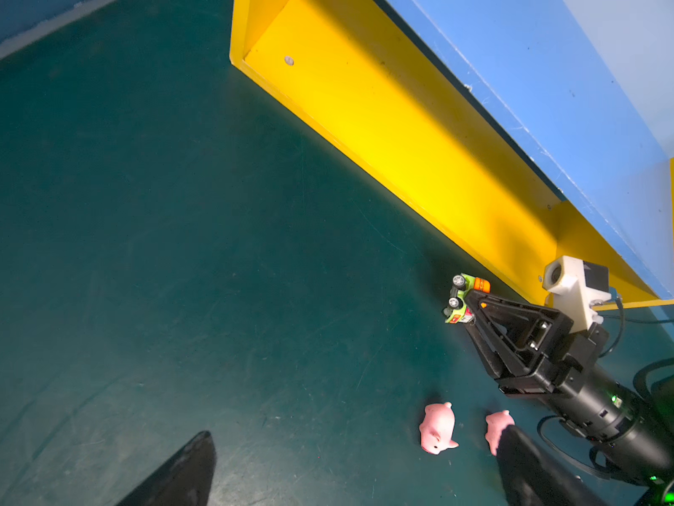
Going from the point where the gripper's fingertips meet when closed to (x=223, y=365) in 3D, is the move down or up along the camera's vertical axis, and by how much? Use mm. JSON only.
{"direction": "down", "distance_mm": 26}

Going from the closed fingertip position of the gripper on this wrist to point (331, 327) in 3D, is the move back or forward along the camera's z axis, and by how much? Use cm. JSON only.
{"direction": "forward", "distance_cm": 17.4}

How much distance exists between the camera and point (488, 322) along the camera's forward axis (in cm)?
24.3

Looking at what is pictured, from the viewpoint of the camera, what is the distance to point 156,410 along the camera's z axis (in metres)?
0.201

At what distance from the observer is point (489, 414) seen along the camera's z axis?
1.034 feet

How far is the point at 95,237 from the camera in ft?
0.696

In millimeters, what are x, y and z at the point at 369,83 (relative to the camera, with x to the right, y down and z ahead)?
(38, -179, 336)

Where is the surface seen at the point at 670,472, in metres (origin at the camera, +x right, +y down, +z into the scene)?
(0.245, 0.149, 0.180)

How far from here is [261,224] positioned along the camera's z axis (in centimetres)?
26.1

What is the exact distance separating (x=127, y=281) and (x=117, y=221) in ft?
0.138

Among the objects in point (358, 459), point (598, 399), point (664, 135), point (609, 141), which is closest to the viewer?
point (598, 399)

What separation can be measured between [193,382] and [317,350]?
9.9 cm

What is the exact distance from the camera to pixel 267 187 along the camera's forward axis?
0.890 ft

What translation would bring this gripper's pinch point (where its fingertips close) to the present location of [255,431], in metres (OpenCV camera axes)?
(-0.070, 0.076, 0.130)

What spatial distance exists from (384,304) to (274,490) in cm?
17.8

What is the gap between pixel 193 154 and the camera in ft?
0.825

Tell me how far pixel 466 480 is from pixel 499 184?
358 millimetres

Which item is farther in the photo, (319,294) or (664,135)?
(664,135)

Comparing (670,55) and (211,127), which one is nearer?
(211,127)

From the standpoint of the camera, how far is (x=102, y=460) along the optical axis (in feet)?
0.603

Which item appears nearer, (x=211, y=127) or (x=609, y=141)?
(x=211, y=127)

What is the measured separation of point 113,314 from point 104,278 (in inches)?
0.96

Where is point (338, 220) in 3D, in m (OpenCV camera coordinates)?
(0.002, -0.030, 0.294)

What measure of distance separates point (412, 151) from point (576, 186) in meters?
0.168

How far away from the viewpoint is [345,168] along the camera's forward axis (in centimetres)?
31.2

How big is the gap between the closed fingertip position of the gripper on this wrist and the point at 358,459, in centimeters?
19.8

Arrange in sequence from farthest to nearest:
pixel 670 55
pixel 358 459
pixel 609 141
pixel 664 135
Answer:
pixel 664 135 > pixel 670 55 > pixel 609 141 > pixel 358 459
